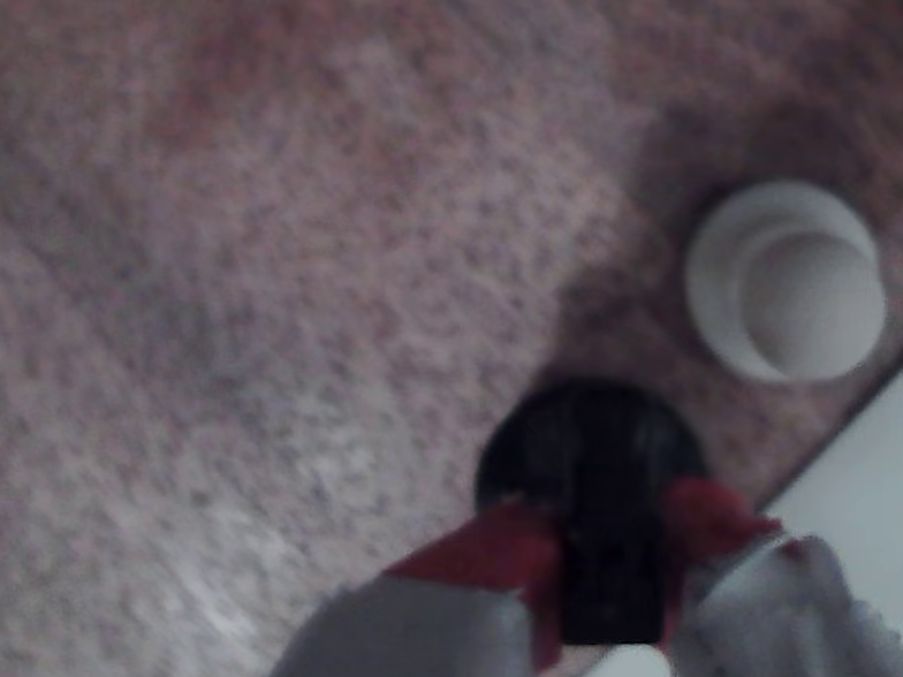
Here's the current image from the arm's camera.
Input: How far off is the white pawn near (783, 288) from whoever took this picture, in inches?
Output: 5.0in
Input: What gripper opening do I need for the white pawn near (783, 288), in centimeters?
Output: 1.9cm
